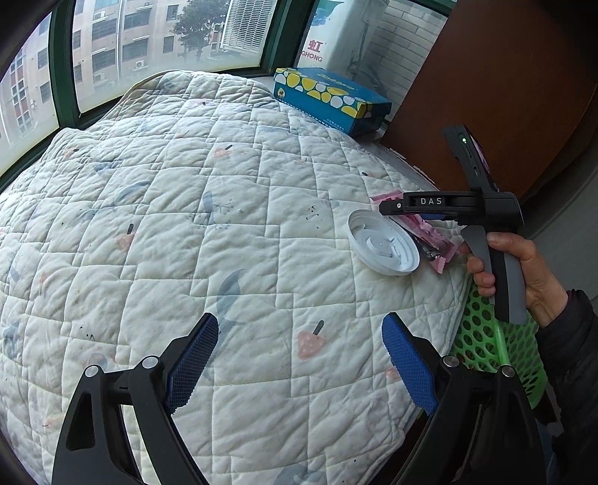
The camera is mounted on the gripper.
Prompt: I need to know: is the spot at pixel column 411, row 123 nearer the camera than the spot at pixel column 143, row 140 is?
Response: no

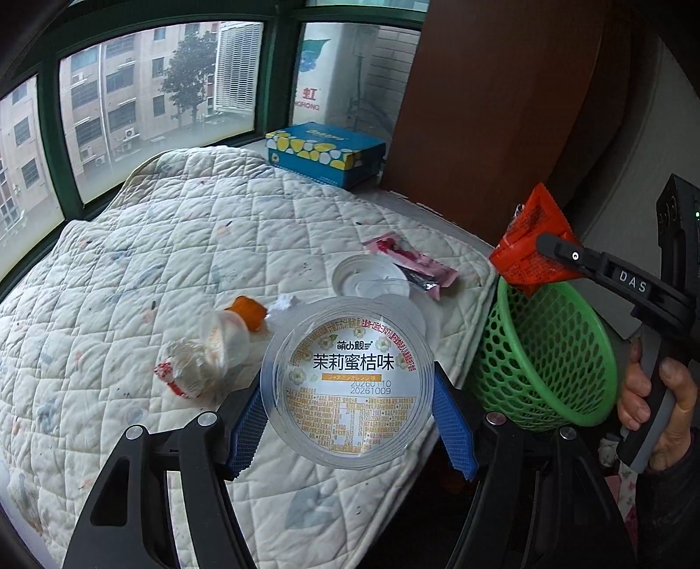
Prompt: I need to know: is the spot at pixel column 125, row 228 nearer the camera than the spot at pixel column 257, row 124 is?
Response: yes

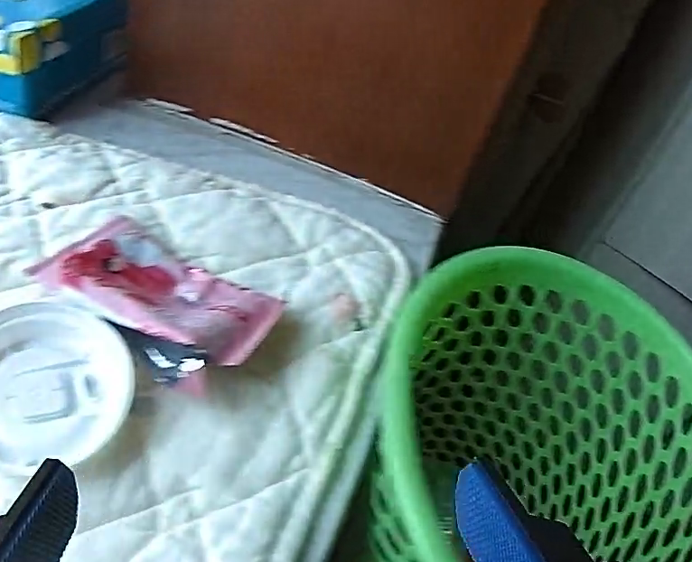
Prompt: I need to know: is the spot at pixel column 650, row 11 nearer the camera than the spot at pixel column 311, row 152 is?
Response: no

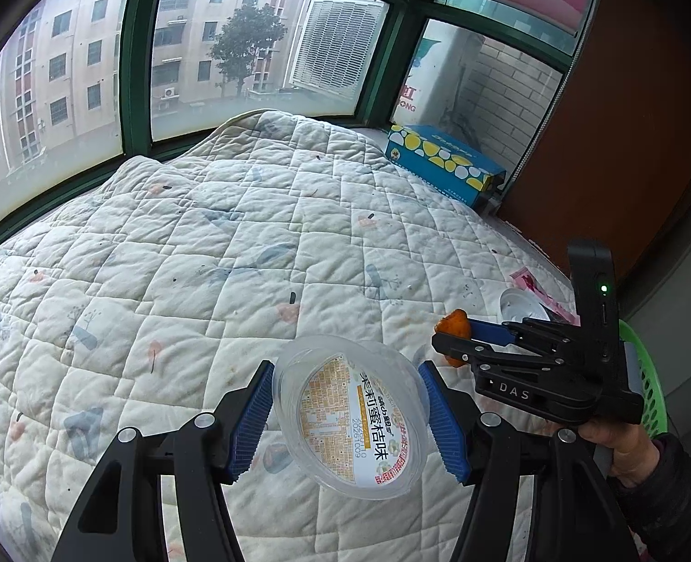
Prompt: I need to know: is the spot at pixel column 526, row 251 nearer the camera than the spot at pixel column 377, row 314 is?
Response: no

